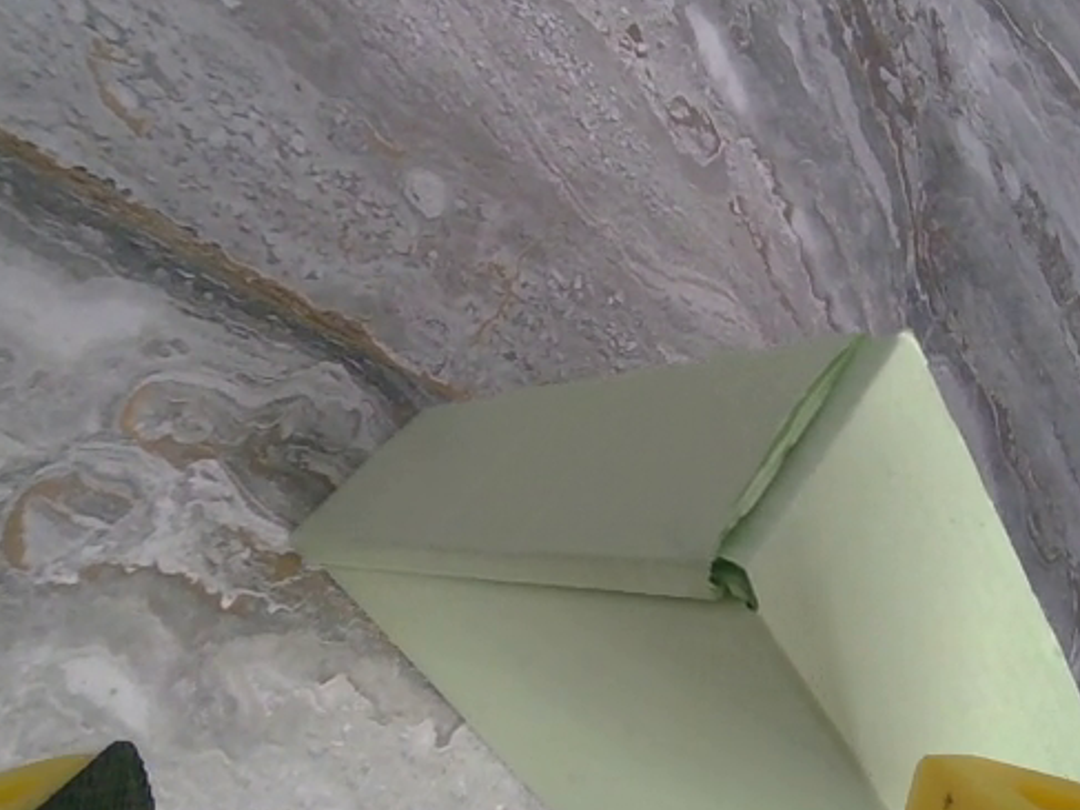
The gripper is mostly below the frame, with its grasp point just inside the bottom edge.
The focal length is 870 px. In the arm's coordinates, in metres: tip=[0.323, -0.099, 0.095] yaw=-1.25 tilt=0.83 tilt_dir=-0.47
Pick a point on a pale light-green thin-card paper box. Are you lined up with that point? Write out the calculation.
Pale light-green thin-card paper box: at (721, 586)
Spot straight below the gripper: (242, 706)
Gap right in the picture ≈ 0.011 m
Gap up in the picture ≈ 0.024 m
Picture right, in the arm's axes = (cos(yaw), sin(yaw)) = (cos(-1.25), sin(-1.25)) = (0.315, -0.949)
Picture up, in the arm's axes = (-sin(yaw), cos(yaw)) = (0.949, 0.315)
Move = gap right * picture right + gap up * picture up = 0.011 * (0.315, -0.949) + 0.024 * (0.949, 0.315) = (0.026, -0.003) m
Target = tip + move = (0.323, -0.099) + (0.026, -0.003) = (0.349, -0.102) m
Length of the move = sqrt(0.026^2 + (-0.003)^2) = 0.026 m
Lined up (within 0.02 m)? 0.026 >= 0.02, so no
